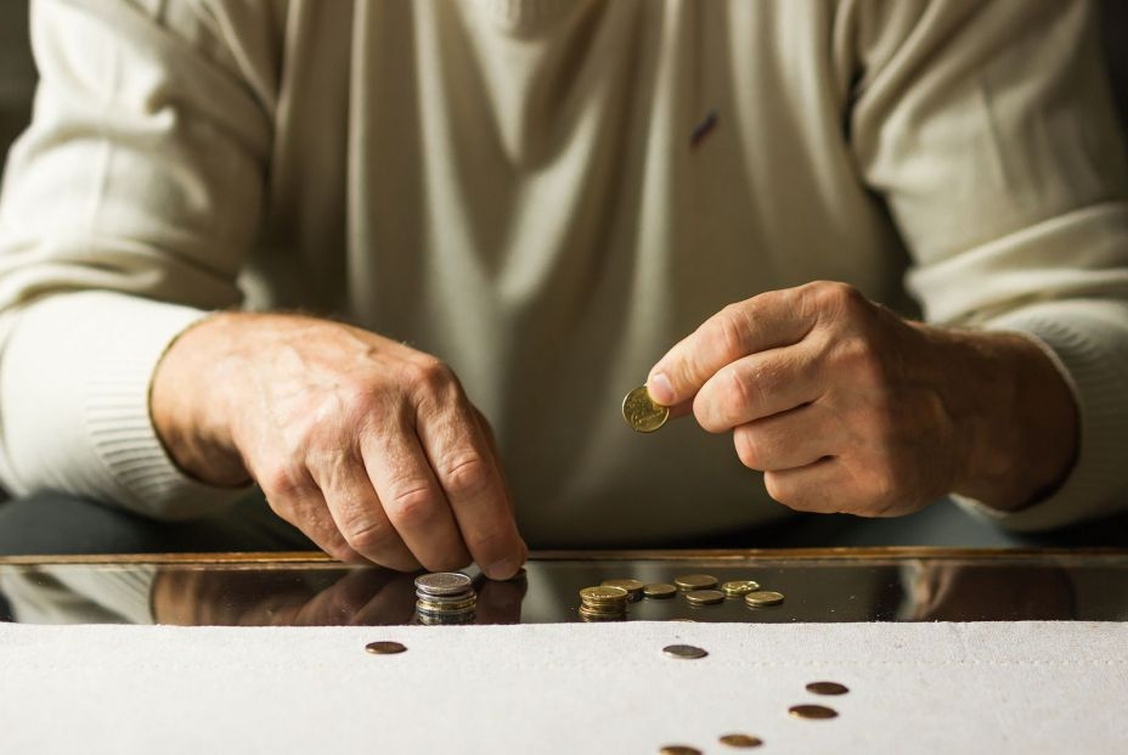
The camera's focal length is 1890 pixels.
Question: Say the depth of the ribbed cuff at pixel column 134, row 417. In centimetres, please.
Answer: 78.9 cm.

Question: What length does the ribbed cuff at pixel column 134, row 417 have? In centimetres, please.
Answer: 9.0 cm.

